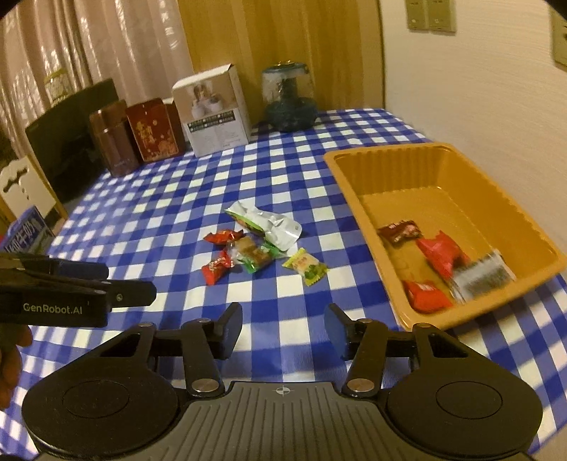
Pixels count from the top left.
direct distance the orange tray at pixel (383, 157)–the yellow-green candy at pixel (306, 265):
196mm
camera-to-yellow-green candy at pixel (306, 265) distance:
276mm
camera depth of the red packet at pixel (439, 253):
227mm
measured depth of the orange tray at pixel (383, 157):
347mm
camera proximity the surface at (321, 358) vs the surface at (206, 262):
the surface at (321, 358)
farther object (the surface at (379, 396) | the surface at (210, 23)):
the surface at (210, 23)
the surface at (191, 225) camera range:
386mm
